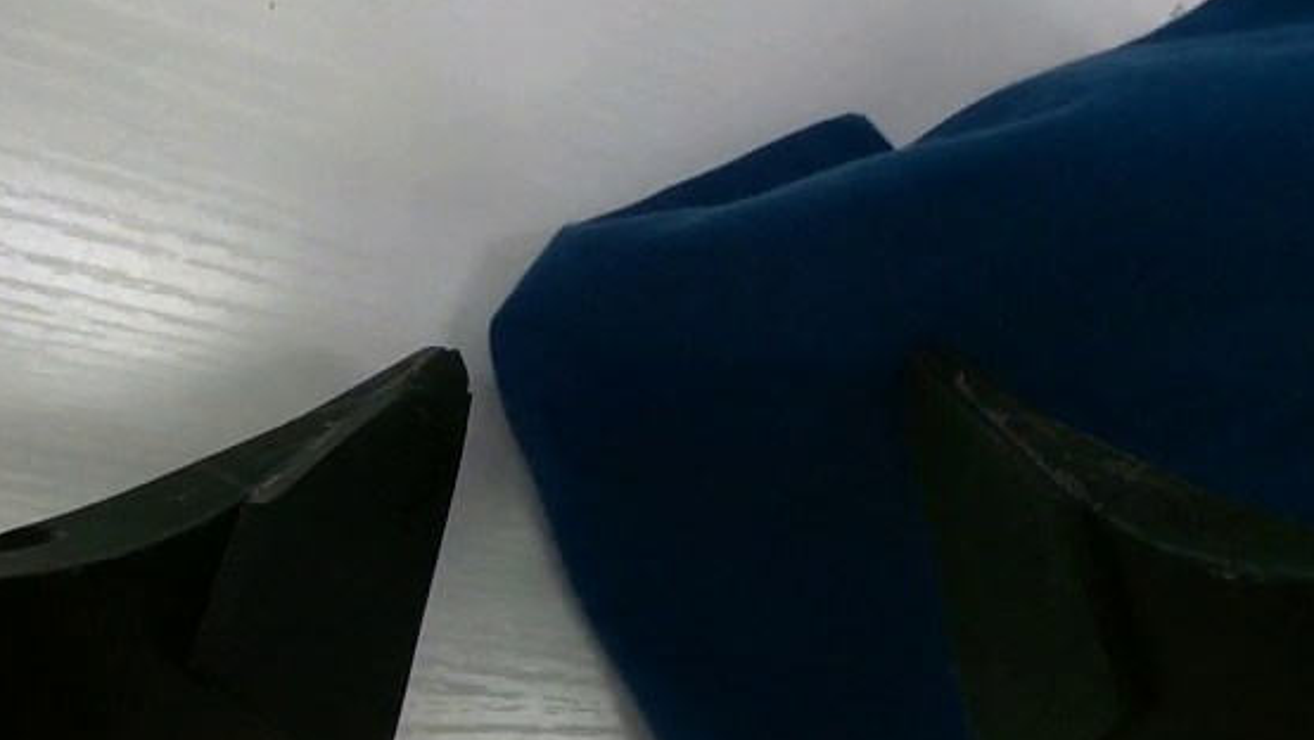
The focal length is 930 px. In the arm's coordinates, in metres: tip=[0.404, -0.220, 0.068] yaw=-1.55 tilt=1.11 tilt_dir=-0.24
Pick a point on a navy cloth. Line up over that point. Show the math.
Navy cloth: at (1196, 238)
Where the gripper would land: (622, 377)
Offset right in the image ≈ 0.066 m
Offset up in the image ≈ 0.019 m
Image right, in the arm's axes = (cos(yaw), sin(yaw)) = (cos(-1.55), sin(-1.55)) = (0.021, -1.000)
Image up, in the arm's axes = (-sin(yaw), cos(yaw)) = (1.000, 0.021)
Move = offset right * image right + offset up * image up = 0.066 * (0.021, -1.000) + 0.019 * (1.000, 0.021) = (0.020, -0.066) m
Goal = tip + move = (0.404, -0.220) + (0.020, -0.066) = (0.424, -0.286) m
Distance to move = sqrt(0.020^2 + (-0.066)^2) = 0.069 m
Already lined up (within 0.02 m)? 0.069 >= 0.02, so no
